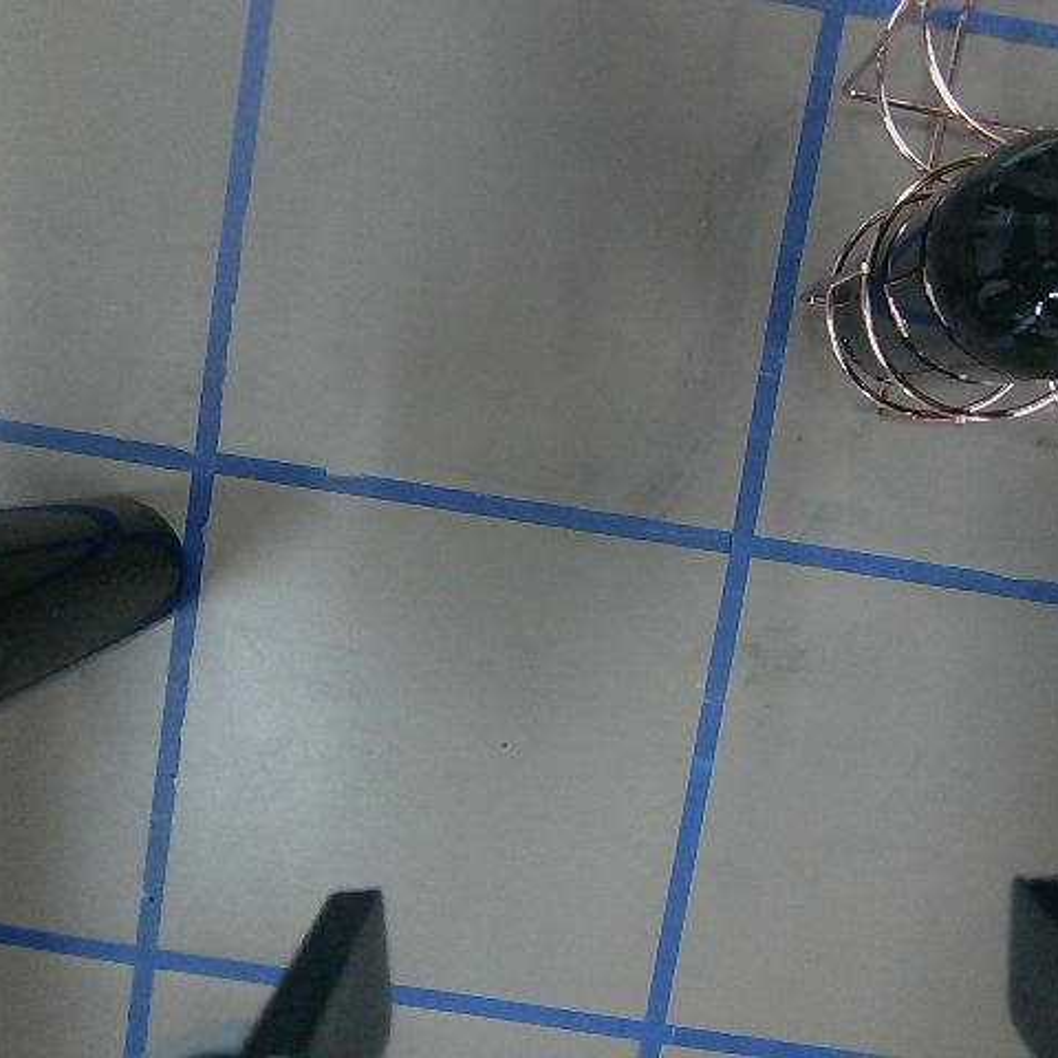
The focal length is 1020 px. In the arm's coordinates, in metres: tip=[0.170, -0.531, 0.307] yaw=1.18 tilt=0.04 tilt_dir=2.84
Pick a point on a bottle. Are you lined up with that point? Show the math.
Bottle: at (1048, 258)
Spot straight below the gripper: (647, 620)
Offset right in the picture ≈ 0.106 m
Offset up in the picture ≈ 0.124 m
Picture right, in the arm's axes = (cos(yaw), sin(yaw)) = (cos(1.18), sin(1.18)) = (0.381, 0.925)
Picture up, in the arm's axes = (-sin(yaw), cos(yaw)) = (-0.925, 0.381)
Move = offset right · picture right + offset up · picture up = 0.106 · (0.381, 0.925) + 0.124 · (-0.925, 0.381) = (-0.074, 0.145) m
Goal = tip + move = (0.170, -0.531) + (-0.074, 0.145) = (0.096, -0.386) m
Length of the move = √((-0.074)² + 0.145²) = 0.163 m
Lined up (within 0.02 m)? 0.163 ≥ 0.02, so no
